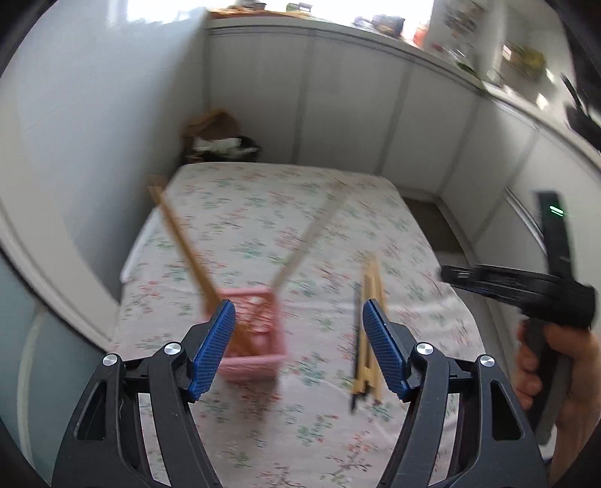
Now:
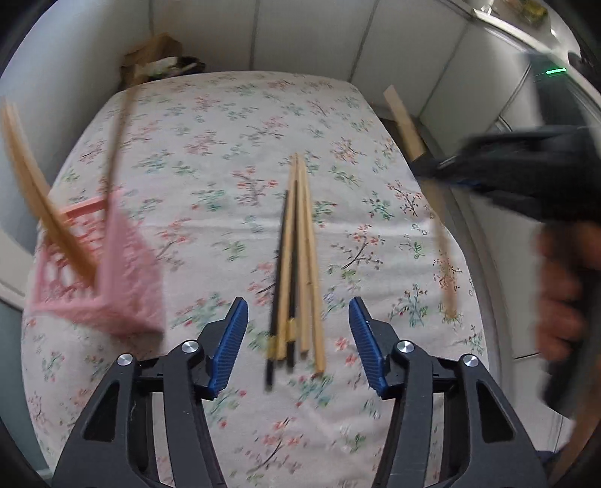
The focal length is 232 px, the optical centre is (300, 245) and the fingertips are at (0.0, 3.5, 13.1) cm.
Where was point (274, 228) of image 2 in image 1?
[350, 310]
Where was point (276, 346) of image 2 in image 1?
[358, 385]
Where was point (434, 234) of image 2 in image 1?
[453, 308]
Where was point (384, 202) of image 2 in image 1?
[419, 288]
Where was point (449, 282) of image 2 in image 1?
[463, 339]
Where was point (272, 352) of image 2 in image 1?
[355, 389]
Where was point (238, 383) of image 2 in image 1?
[332, 410]
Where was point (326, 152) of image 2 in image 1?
[379, 251]
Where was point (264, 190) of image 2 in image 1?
[341, 282]
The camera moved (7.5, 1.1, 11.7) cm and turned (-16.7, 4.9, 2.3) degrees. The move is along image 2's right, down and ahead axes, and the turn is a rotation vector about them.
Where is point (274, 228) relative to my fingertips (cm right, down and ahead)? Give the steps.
In image 1: (350, 310)
Lens distortion: too large to triangulate
Estimated depth ≈ 23.6 cm
Right of the camera = (x - centre x) * depth / focal length = (274 - 300) * 23.6 / 232 = -2.6 cm
Down from the camera = (y - centre y) * depth / focal length = (228 - 245) * 23.6 / 232 = -1.7 cm
Offset = (right, down, depth) - fingertips = (-2.6, -1.7, 23.6) - (0.0, 3.5, 13.1) = (-2.6, -5.2, 10.5) cm
Between the fingers? no
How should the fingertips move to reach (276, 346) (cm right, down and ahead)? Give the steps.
In image 1: (358, 385)
Lens distortion: too large to triangulate
Estimated depth ≈ 18.0 cm
Right of the camera ≈ -2.0 cm
Down from the camera ≈ 8.4 cm
Offset = (right, down, depth) - fingertips = (-2.0, 8.4, 18.0) - (0.0, 3.5, 13.1) = (-2.0, 4.9, 4.9) cm
Between the fingers? no
